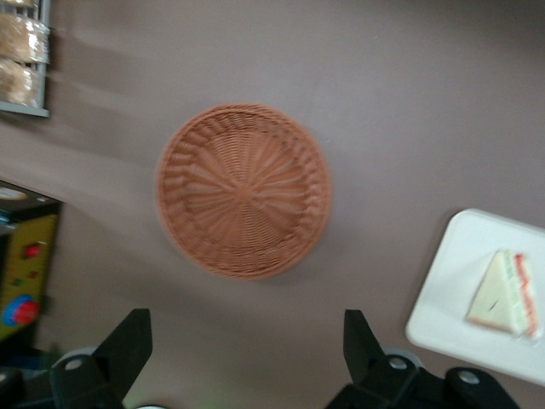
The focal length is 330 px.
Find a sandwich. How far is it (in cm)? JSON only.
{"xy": [504, 294], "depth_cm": 58.6}
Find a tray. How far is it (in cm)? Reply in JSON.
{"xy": [456, 294], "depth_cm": 59.3}
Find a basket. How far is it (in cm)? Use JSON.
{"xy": [243, 189], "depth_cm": 58.9}
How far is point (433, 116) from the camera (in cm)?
55.0
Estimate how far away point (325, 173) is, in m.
0.52
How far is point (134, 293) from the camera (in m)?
0.65
